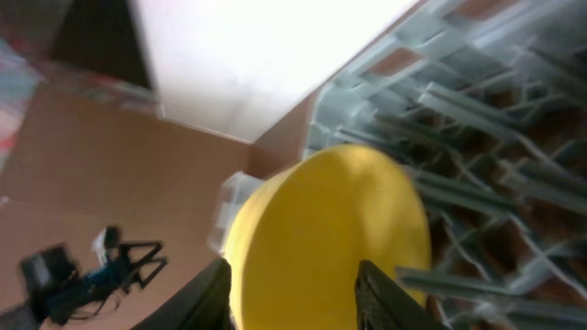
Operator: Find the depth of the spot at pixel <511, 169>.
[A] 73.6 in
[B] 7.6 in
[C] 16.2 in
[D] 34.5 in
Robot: B
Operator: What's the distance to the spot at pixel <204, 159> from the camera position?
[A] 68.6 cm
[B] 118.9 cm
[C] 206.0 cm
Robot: B
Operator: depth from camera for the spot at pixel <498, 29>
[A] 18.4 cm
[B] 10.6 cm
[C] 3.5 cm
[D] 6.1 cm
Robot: A
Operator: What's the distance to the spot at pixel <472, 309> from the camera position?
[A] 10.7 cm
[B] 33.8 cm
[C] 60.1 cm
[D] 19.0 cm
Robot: D
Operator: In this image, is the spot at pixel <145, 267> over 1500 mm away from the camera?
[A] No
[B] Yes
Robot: A
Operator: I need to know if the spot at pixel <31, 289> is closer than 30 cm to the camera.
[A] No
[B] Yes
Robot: A
